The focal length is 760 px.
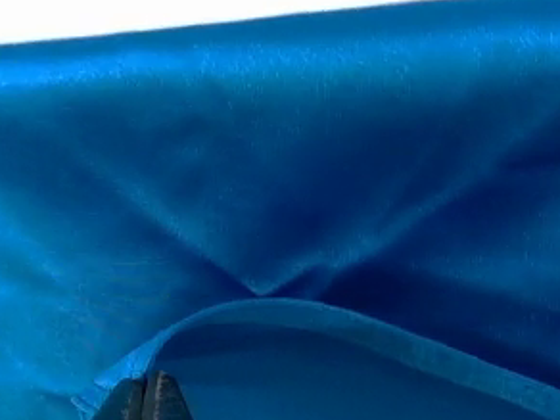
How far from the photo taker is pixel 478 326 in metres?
0.17

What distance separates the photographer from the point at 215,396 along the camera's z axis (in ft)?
0.63

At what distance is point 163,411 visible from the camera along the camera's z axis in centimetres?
11.7

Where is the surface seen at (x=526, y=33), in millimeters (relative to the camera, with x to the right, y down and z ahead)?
(44, -31, 149)

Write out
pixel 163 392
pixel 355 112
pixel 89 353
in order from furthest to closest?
pixel 89 353, pixel 355 112, pixel 163 392

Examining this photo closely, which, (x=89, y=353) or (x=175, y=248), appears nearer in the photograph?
(x=175, y=248)

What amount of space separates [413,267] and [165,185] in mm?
61

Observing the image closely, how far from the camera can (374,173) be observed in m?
0.17

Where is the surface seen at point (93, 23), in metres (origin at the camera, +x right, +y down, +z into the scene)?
(-0.046, -0.046, 0.189)

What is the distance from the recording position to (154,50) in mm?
179

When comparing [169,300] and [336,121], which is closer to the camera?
[336,121]

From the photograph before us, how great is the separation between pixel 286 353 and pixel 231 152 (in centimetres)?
5.0

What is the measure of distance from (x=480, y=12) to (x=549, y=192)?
37 mm

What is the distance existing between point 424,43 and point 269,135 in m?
0.04

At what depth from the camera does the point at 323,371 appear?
0.596ft

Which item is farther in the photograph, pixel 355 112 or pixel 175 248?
pixel 175 248

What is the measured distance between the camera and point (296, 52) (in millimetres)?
166

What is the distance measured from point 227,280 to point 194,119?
0.04 meters

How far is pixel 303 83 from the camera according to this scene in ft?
0.54

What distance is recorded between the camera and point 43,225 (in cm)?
20.2

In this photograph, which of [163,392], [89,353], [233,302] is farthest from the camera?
[89,353]

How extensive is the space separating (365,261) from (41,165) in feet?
0.28

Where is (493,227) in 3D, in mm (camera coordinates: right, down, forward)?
(43, 4, 162)
